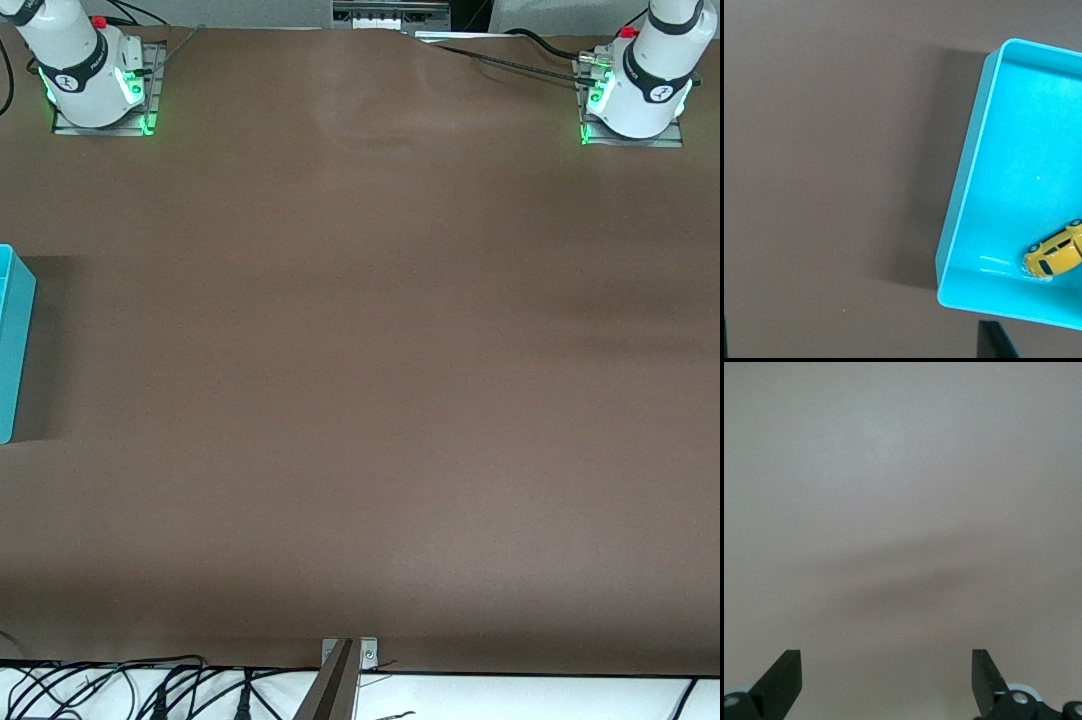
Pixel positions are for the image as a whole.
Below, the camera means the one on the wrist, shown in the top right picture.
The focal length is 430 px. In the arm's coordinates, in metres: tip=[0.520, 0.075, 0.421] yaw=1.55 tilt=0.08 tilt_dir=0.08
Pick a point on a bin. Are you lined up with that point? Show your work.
Bin: at (964, 193)
Going straight down, the gripper lands at: (870, 156)
Gap right in the image ≈ 0.104 m
Gap up in the image ≈ -0.023 m
Image right, in the arm's axes = (cos(yaw), sin(yaw)) = (cos(1.55), sin(1.55)) = (0.021, 1.000)
Image up, in the arm's axes = (-sin(yaw), cos(yaw)) = (-1.000, 0.021)
Move = gap right × image right + gap up × image up = 0.104 × (0.021, 1.000) + (-0.023) × (-1.000, 0.021) = (0.025, 0.104) m
Target = tip + move = (0.520, 0.075) + (0.025, 0.104) = (0.545, 0.179) m
Length of the move = √(0.025² + 0.104²) = 0.107 m
Lined up (within 0.02 m)? 0.107 ≥ 0.02, so no
